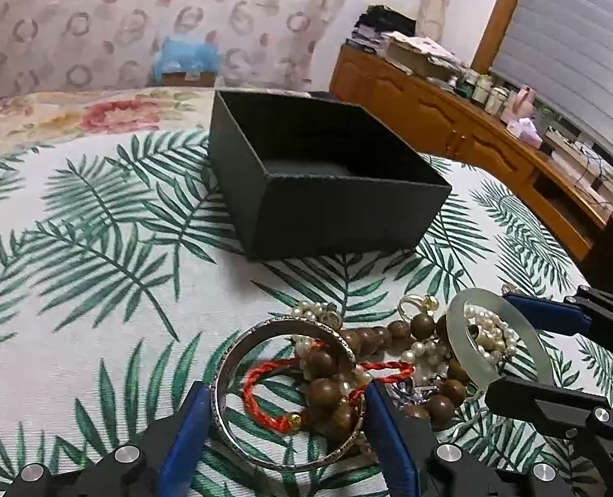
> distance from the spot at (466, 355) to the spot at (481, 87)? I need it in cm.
194.2
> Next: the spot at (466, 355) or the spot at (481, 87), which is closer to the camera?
spot at (466, 355)
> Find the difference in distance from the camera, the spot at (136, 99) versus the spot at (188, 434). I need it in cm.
95.7
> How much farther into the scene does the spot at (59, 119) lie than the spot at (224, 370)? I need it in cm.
71.6
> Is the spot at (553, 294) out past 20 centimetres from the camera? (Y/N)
Y
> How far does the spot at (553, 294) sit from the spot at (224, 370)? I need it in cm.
31.9
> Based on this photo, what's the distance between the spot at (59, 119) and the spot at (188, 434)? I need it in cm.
118.1
